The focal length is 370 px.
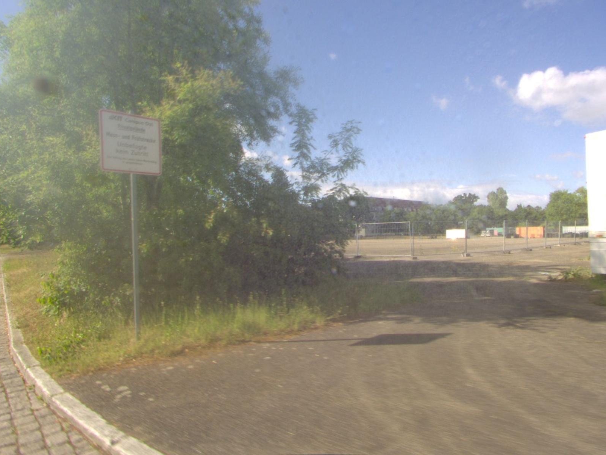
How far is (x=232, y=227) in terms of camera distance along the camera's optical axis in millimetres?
7647

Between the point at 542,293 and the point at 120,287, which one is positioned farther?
the point at 542,293

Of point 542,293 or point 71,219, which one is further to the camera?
point 542,293

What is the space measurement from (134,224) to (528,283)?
1027 centimetres

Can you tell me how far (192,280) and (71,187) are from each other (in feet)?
7.89

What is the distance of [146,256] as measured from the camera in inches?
249

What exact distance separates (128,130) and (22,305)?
547 centimetres

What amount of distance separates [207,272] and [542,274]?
11191 mm

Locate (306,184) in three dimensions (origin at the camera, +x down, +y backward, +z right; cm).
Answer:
(-103, -934, 10)

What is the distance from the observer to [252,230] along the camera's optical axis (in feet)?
22.5

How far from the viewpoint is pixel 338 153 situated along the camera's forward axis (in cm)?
900

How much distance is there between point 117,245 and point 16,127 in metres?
2.64

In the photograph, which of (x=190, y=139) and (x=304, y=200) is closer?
(x=190, y=139)

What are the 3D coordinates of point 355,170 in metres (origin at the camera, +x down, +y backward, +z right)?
(-1.44, -9.79, 1.39)

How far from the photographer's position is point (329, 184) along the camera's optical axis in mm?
9254

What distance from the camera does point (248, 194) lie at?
8572 millimetres

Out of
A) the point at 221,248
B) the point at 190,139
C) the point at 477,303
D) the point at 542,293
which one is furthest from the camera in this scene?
the point at 542,293

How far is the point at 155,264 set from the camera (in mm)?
7065

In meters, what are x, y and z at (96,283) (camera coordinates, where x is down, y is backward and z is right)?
(0.84, -5.94, -3.20)

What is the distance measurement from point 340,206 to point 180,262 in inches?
152

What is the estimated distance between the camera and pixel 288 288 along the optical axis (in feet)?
23.4

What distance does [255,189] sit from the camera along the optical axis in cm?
873

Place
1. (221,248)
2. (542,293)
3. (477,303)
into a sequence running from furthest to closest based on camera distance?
(542,293)
(477,303)
(221,248)
